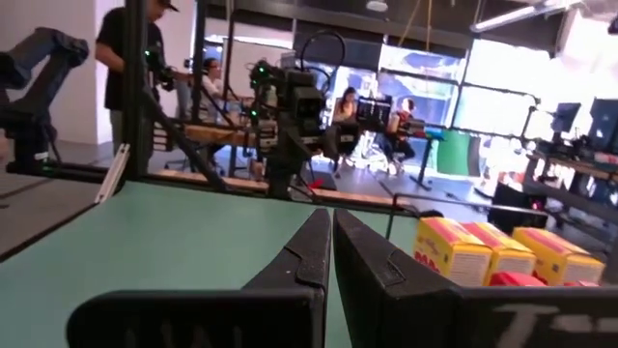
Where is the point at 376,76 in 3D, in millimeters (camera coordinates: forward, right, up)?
(4390, 965, 1334)

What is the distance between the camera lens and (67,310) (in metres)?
0.361

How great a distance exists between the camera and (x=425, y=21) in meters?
4.293

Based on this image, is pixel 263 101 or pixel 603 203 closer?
pixel 263 101

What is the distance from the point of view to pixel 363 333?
0.239ft

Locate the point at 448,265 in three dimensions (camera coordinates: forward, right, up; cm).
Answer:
(29.8, 13.4, -8.7)

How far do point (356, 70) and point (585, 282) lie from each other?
14.359 feet

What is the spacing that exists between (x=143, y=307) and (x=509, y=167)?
4932 millimetres

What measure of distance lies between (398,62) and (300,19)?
1.448m

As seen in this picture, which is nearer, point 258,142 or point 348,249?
point 348,249

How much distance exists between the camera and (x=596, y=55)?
388.6 centimetres

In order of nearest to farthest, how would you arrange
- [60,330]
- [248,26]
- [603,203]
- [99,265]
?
1. [60,330]
2. [99,265]
3. [603,203]
4. [248,26]

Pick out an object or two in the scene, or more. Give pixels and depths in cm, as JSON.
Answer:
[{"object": "table", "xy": [145, 232], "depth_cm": 55.8}]

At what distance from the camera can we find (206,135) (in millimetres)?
1806

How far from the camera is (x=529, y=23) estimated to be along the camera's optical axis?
4309 millimetres

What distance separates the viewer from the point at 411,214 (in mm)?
837

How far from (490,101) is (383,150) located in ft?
5.761

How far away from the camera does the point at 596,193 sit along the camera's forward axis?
307.0cm
